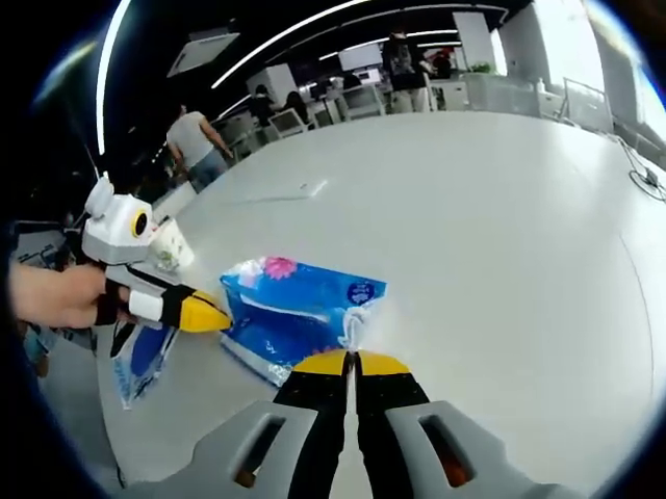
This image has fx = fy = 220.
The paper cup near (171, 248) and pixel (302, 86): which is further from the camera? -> That's pixel (302, 86).
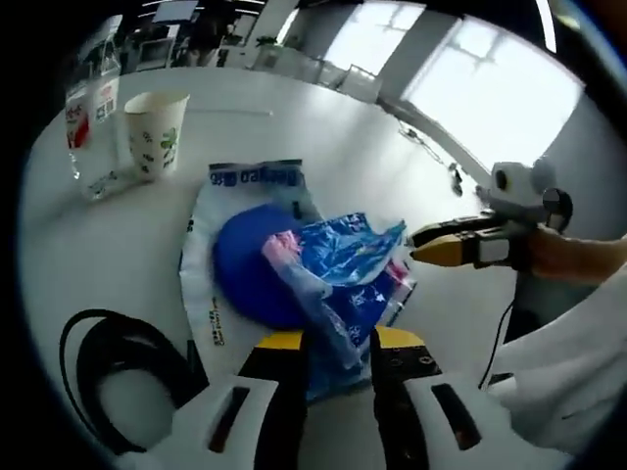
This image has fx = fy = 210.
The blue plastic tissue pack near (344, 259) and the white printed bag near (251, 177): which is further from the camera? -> That's the white printed bag.
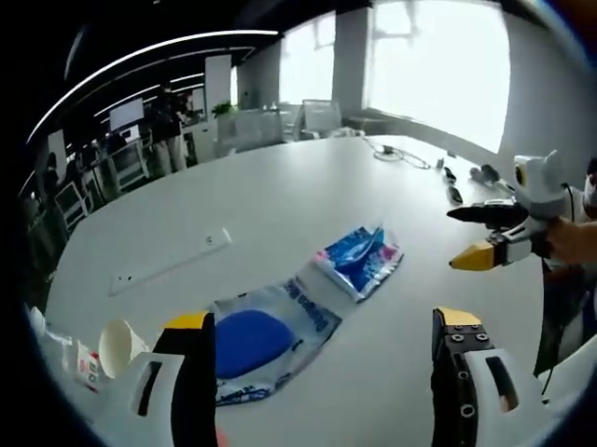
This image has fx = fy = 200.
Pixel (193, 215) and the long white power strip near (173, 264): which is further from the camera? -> That's pixel (193, 215).
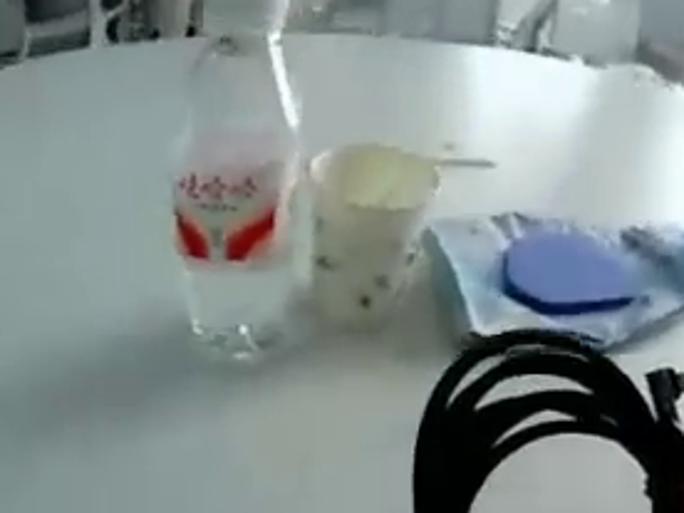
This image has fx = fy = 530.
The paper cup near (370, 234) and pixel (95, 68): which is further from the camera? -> That's pixel (95, 68).
